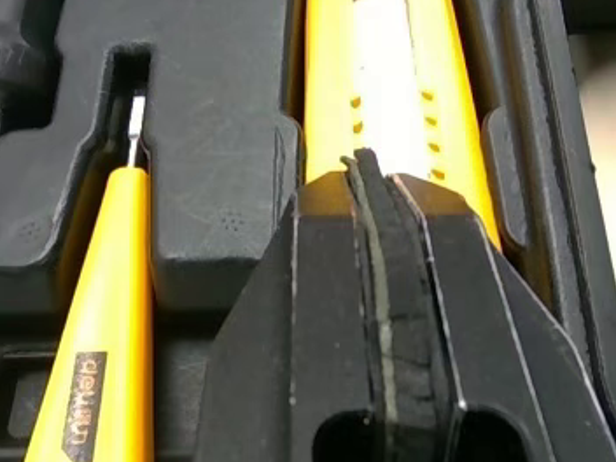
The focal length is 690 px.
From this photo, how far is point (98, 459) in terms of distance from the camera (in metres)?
0.089

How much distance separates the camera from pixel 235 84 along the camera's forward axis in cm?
11.1

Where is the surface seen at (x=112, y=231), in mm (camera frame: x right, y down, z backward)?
(-29, 0, -106)

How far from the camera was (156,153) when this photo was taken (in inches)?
4.26

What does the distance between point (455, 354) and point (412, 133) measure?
53 mm

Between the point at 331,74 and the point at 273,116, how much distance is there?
0.043 feet

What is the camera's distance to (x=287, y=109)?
4.30 inches

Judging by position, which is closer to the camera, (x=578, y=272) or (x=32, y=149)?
(x=578, y=272)

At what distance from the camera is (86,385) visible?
0.310 feet

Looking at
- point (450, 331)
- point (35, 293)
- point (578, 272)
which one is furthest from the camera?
point (35, 293)

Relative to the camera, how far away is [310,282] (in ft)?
0.220

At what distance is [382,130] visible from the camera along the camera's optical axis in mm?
108

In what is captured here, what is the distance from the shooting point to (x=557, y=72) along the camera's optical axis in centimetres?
10.0

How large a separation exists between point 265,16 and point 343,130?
0.026 metres

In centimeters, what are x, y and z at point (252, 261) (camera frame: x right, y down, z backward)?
(-0.8, 0.4, -9.7)

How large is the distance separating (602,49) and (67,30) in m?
0.098

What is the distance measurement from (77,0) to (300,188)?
59 millimetres

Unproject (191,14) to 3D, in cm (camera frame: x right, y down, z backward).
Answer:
(-2.0, -3.7, -11.9)

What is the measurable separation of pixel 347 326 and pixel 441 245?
18mm

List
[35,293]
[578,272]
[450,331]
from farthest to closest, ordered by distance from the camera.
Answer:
[35,293], [578,272], [450,331]

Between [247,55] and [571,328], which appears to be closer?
[571,328]

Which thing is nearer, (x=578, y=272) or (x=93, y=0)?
(x=578, y=272)

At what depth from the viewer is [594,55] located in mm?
126
